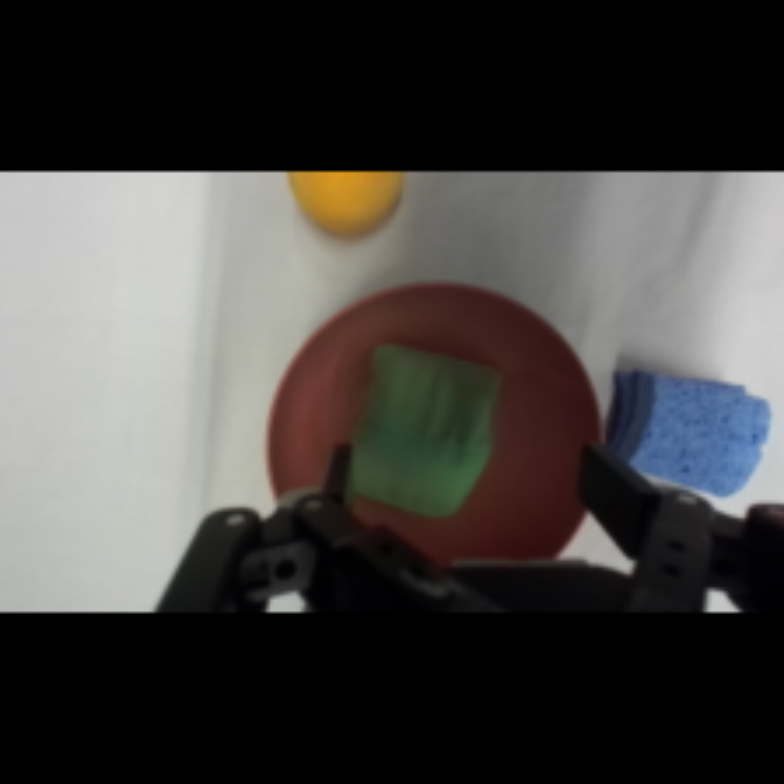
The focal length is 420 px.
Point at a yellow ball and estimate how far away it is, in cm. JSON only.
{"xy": [344, 194], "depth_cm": 21.3}
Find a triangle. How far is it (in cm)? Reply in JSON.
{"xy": [425, 428], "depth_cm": 24.8}
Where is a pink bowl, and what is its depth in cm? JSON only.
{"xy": [533, 358], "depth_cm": 23.5}
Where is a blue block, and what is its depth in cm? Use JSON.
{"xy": [687, 425], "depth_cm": 23.7}
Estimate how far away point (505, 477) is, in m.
0.268
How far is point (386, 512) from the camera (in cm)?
27.1
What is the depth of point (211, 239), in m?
0.269
